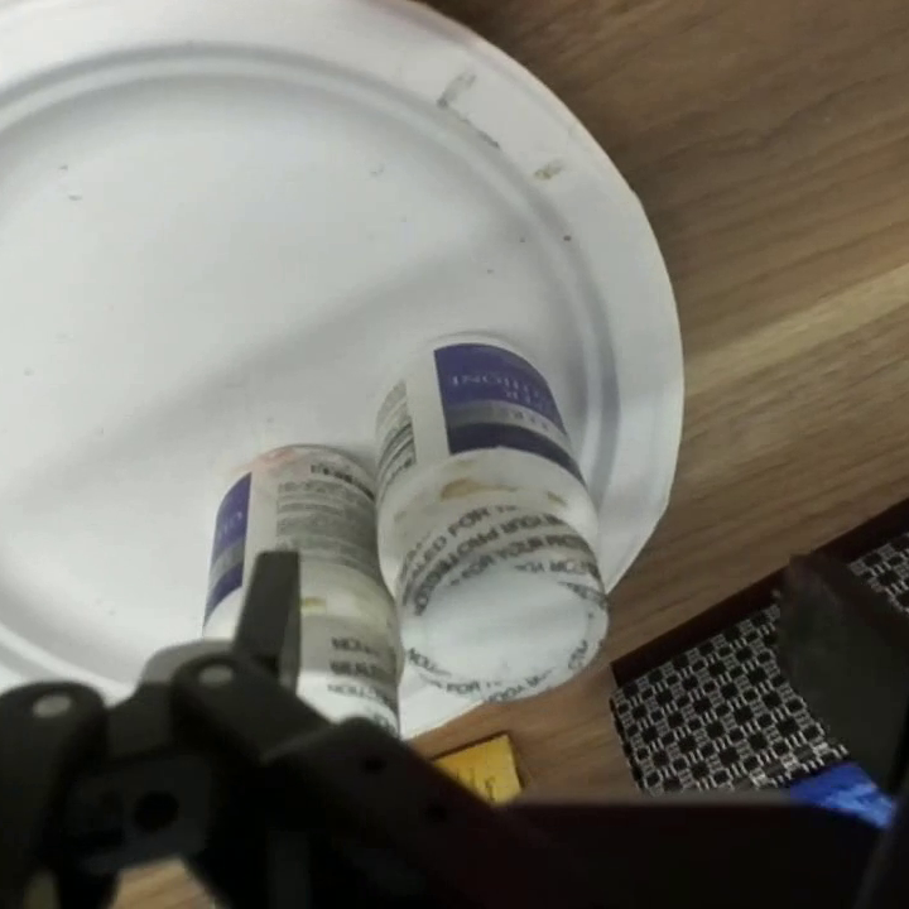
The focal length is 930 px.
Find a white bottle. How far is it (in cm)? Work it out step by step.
Pixel: (486, 509)
Opposite edges: (377, 530), (593, 506)
Size in the image = √((593 - 377)² + (530 - 506)²) = 217 px
True size ≈ 4.4 cm
Distance = focal length × true size / size in the image = 930 × 4.4 / 217 = 18.9 cm
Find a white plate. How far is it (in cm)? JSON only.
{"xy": [149, 210], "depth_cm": 21.1}
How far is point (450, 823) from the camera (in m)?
0.08
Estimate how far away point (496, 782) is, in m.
0.29
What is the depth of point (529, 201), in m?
0.20
